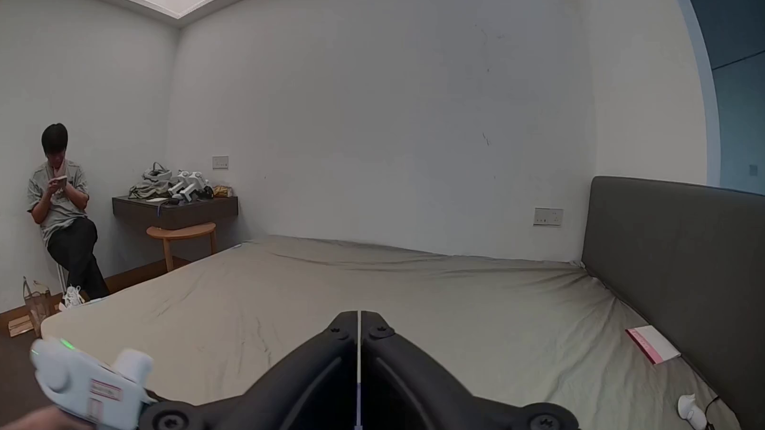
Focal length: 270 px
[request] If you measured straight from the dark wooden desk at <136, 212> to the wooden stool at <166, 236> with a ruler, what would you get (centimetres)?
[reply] 54.5 cm
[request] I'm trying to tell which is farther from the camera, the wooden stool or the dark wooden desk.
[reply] The dark wooden desk
